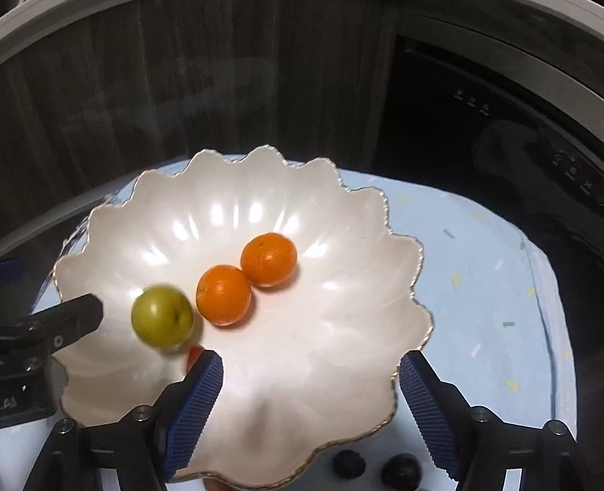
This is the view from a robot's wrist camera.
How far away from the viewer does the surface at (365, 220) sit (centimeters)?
24.3 cm.
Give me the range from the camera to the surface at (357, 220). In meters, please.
0.249 m.
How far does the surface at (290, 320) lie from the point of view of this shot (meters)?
0.228 m.
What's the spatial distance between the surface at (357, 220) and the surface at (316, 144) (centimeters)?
41.9 cm.
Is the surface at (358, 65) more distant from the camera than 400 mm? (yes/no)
Yes.
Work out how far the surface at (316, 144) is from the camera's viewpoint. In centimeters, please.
61.8 cm.
